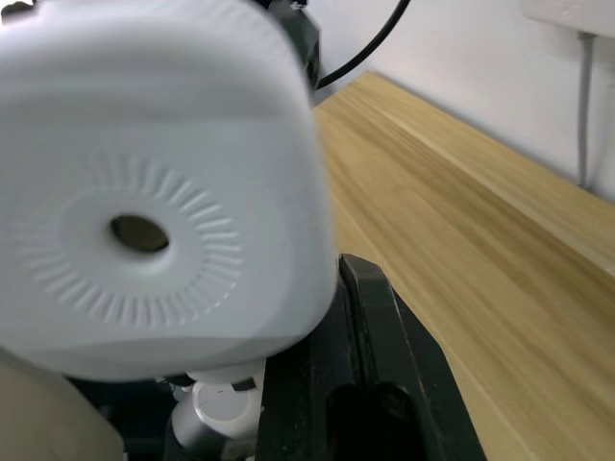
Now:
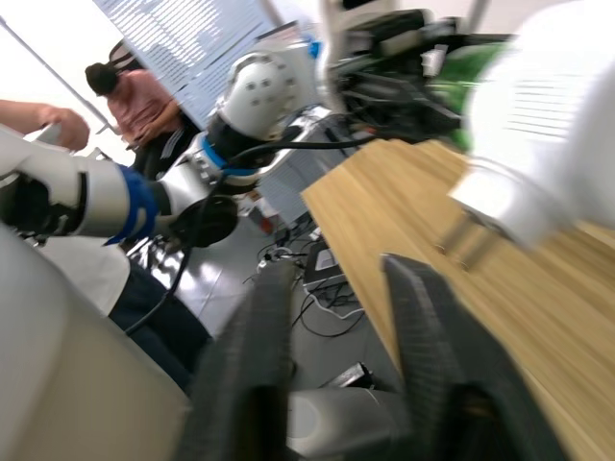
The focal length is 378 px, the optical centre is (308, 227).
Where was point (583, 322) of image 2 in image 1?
[504, 297]
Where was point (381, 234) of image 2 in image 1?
hidden
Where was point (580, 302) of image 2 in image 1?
[503, 277]
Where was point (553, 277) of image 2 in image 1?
[480, 252]
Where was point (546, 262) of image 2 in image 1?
[475, 237]
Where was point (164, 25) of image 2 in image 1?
out of view
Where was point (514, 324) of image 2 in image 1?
[440, 298]
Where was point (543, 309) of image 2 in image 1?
[468, 284]
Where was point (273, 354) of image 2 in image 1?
on the gripper
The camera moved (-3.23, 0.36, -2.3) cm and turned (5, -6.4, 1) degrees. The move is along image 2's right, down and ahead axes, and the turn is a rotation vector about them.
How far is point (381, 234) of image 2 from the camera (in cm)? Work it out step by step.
Match in image 1: hidden, so can't triangulate
Estimated depth ≈ 54.0 cm
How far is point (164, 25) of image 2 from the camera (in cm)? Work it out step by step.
Match in image 1: out of view, so can't triangulate
Estimated depth ≈ 131.2 cm
